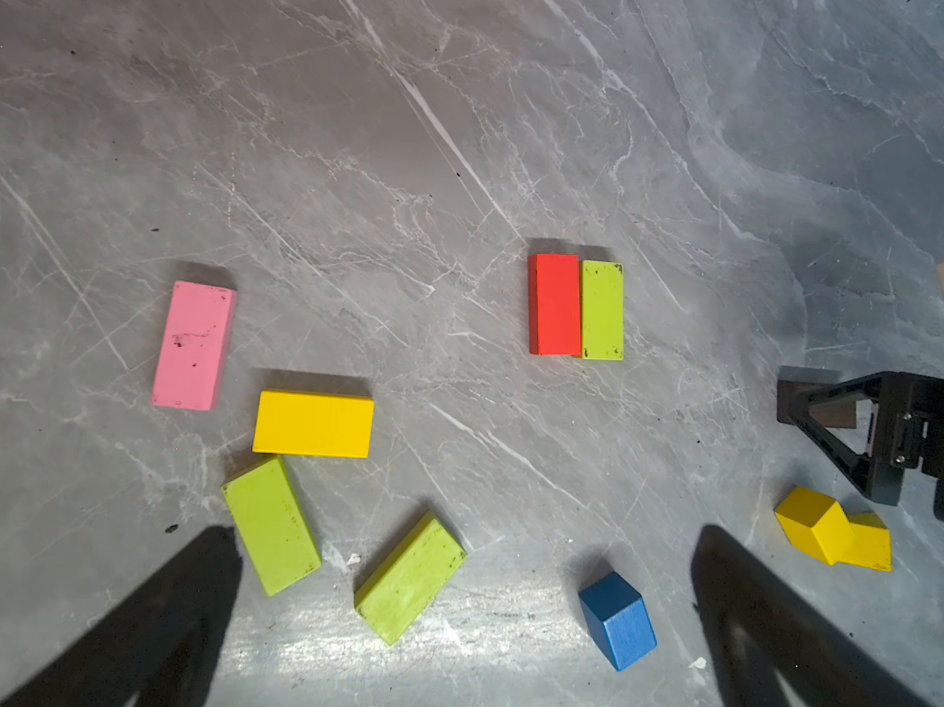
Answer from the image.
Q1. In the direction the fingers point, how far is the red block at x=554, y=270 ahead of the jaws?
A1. about 21 centimeters

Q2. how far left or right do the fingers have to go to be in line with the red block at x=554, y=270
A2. right 6 centimeters

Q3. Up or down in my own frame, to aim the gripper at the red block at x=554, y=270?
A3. down

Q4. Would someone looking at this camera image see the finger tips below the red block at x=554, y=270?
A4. yes

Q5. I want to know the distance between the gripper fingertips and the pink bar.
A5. about 21 centimeters

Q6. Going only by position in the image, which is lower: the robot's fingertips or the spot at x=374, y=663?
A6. the spot at x=374, y=663

